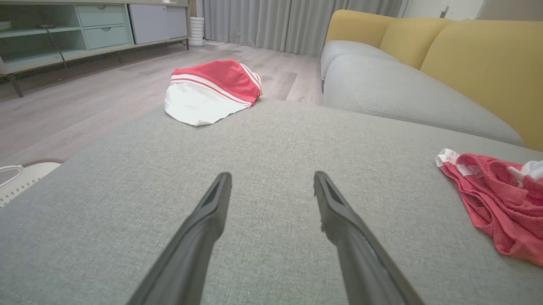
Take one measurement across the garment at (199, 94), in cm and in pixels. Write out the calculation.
Actual size ≈ 19.6 cm
Endpoints: (165, 102), (260, 81)
Apparent size = √((260 − 165)² + (102 − 81)²) = 97 px
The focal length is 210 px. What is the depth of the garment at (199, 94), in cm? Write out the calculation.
Distance from the camera = focal length × actual size ÷ apparent size = 210 × 19.6 ÷ 97 = 42.4 cm
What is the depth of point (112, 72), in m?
1.641
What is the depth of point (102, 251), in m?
0.168
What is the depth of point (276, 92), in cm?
167.6
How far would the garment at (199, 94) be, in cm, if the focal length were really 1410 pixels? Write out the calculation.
Distance from the camera = focal length × actual size ÷ apparent size = 1410 × 19.6 ÷ 97 = 284.9 cm
